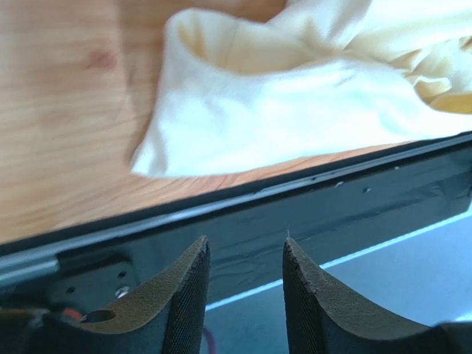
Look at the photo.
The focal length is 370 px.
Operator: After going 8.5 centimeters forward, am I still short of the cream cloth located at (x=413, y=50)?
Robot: Yes
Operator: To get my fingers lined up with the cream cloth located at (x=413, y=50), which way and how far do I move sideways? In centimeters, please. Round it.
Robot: right: 13
